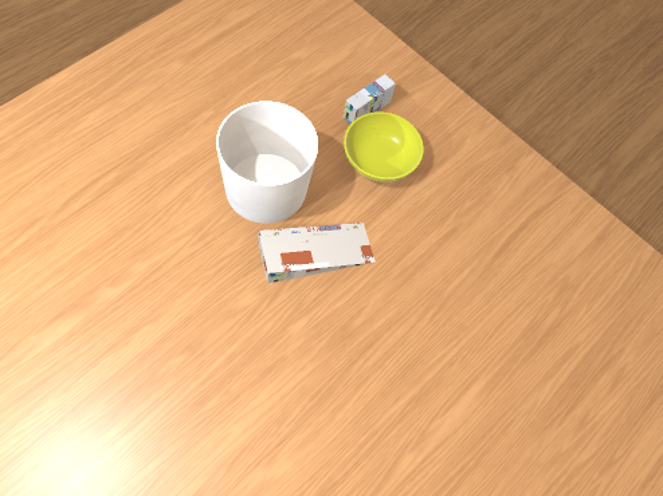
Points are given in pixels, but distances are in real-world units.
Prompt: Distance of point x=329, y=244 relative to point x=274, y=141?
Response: 159 millimetres

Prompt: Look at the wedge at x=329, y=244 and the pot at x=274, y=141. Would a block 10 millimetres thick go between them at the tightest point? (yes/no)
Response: yes

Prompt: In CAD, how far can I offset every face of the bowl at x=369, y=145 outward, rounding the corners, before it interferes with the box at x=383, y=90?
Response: 7 millimetres

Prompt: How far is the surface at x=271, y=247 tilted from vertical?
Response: 78°

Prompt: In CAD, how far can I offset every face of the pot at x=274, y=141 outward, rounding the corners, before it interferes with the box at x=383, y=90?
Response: 100 millimetres

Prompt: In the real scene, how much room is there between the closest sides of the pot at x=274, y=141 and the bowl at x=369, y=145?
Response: 54 millimetres

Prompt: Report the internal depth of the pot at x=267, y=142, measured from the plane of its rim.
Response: 105 millimetres

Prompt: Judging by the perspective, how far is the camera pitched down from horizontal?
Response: 64°

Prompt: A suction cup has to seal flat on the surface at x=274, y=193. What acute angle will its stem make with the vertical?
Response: 86°

